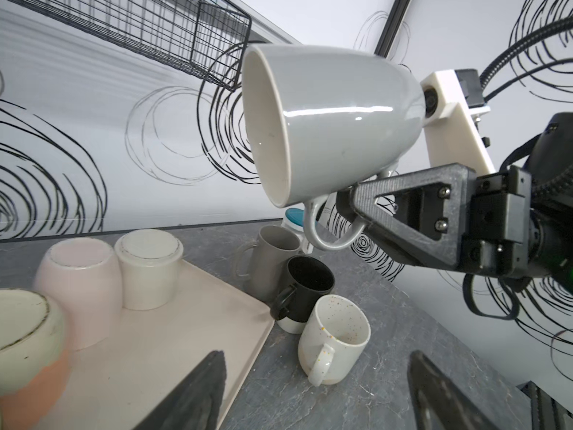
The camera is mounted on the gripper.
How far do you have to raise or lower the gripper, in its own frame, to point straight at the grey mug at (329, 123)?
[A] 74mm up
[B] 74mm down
[A]
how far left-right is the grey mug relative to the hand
8mm right
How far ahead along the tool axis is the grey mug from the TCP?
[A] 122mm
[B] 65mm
[B]
